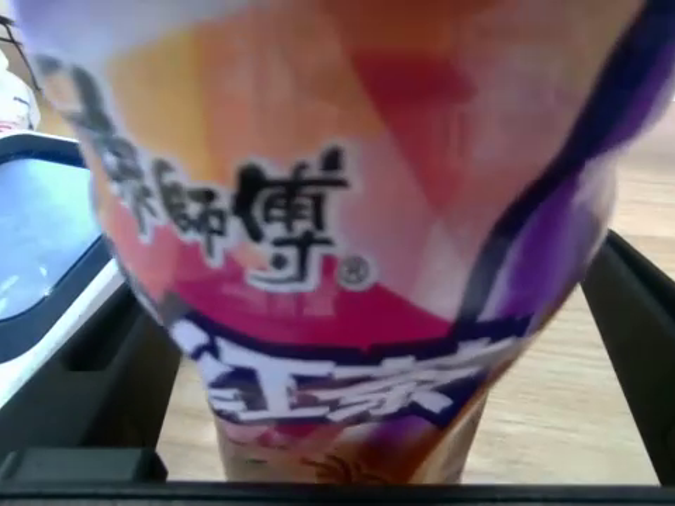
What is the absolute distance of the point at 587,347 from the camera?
21.1 centimetres

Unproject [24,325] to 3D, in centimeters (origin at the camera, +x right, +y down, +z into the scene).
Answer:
(-8.7, 2.0, 13.3)

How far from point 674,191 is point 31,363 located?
1.253 feet

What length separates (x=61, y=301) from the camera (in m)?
0.139

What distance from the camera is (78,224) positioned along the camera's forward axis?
167mm

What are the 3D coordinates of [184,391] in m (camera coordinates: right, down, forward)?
(-0.060, 0.055, 0.186)

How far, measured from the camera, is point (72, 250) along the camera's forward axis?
0.158 m

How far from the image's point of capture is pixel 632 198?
312 millimetres

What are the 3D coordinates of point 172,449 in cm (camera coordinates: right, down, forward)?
(-5.9, 7.0, 16.8)

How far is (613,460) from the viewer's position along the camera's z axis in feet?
0.560

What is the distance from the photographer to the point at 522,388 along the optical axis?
194 mm

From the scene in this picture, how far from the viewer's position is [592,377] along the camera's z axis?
0.199 metres

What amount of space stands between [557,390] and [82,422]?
0.185 m

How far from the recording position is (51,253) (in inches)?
6.18
